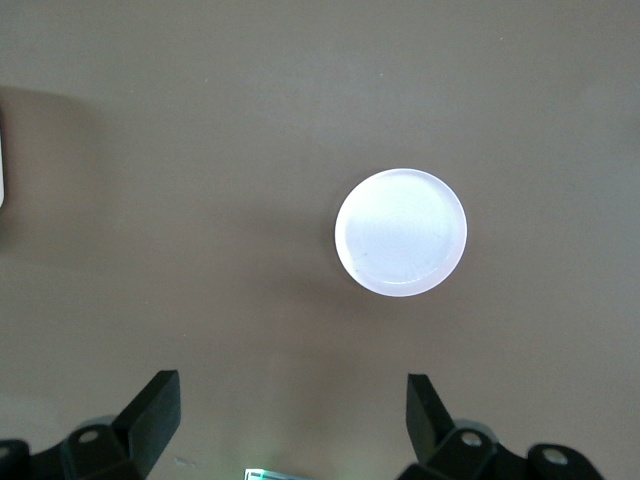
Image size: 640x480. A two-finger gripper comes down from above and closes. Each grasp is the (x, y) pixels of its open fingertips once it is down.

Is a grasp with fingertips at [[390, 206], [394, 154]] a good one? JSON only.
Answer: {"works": true}

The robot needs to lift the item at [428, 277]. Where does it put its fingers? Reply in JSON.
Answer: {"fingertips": [[435, 208], [460, 191]]}

